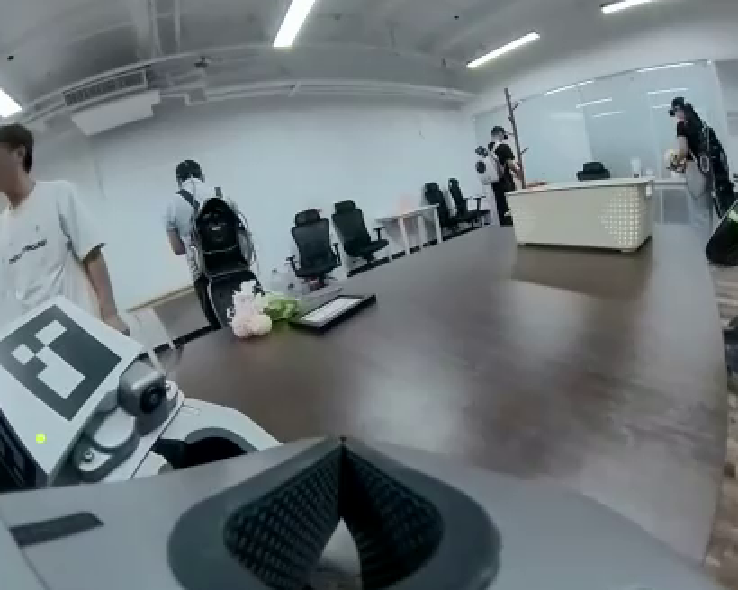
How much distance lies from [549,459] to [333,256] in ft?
11.312

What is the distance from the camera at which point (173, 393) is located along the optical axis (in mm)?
141

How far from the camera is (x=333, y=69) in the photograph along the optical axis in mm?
3328

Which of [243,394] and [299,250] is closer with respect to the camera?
[243,394]

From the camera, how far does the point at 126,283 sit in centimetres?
266.3

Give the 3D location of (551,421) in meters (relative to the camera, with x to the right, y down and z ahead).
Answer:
(0.145, 0.098, 0.181)

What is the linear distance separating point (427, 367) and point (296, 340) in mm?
250

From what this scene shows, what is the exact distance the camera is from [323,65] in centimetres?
324.3

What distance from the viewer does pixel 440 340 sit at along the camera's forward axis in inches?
13.56

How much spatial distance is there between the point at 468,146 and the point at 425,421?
611.3 centimetres

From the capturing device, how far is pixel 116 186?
2472mm

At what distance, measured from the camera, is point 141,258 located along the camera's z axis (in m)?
2.740

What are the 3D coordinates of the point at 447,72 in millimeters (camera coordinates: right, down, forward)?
(1518, -4179, 4276)

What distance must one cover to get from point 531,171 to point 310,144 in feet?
12.224

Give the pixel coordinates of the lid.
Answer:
[337, 572]

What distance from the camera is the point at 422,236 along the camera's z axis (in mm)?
4498

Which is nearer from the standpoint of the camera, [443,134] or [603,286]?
[603,286]

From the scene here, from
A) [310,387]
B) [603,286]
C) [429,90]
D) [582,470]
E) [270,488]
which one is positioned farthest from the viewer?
[429,90]
